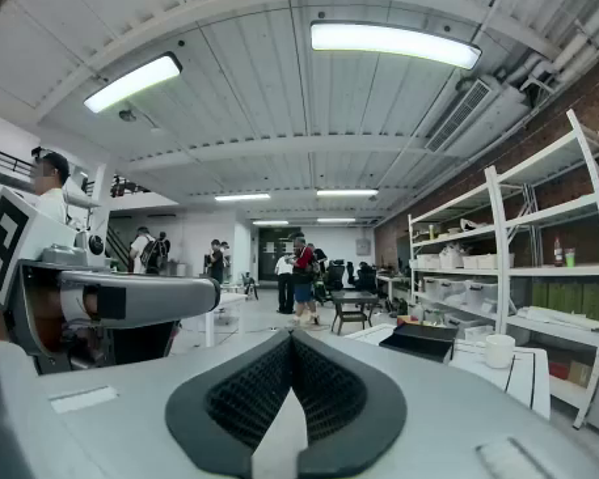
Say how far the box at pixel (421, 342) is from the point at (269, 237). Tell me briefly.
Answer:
approx 5.30 metres
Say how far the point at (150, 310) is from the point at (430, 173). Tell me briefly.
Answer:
approx 4.75 metres
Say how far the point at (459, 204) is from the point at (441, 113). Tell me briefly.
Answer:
approx 1.21 metres
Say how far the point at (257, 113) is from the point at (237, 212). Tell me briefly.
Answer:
approx 3.67 metres
